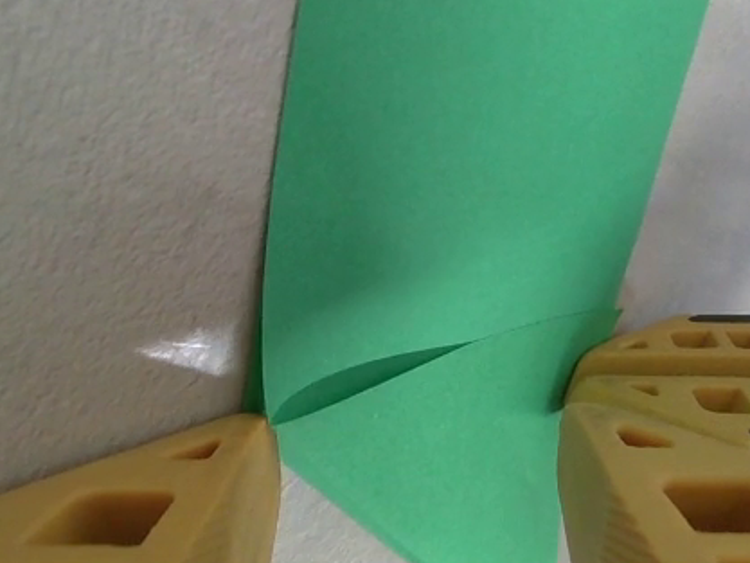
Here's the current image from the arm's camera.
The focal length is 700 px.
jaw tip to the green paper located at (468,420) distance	4.0 centimetres
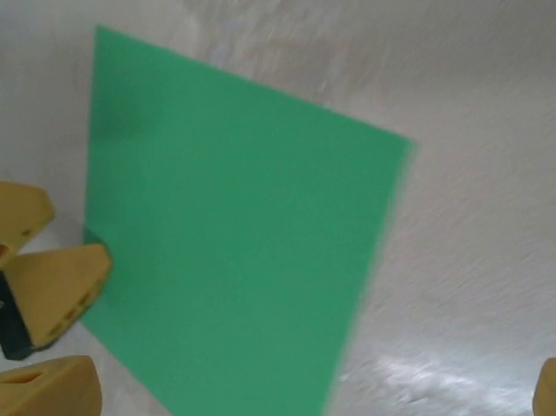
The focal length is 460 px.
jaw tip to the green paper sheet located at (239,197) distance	12.1 centimetres
